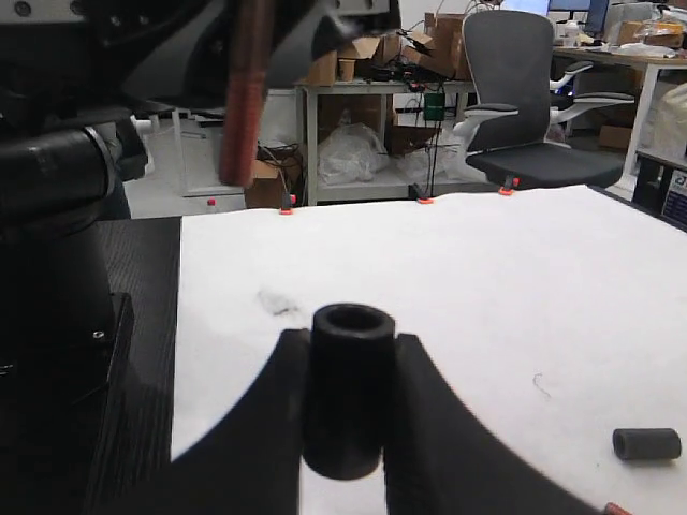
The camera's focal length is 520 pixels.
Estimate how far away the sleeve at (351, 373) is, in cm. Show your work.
Physical span: about 3.8 cm
Opposite edges: (341, 480), (359, 304)
Span in the image = sqrt((359 - 341)^2 + (480 - 304)^2) = 177 px
Distance = focal length * physical span / span in the image = 520 * 3.8 / 177 = 11.2 cm
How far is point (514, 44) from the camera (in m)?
2.13
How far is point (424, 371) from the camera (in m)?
0.10
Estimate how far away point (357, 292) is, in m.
0.50
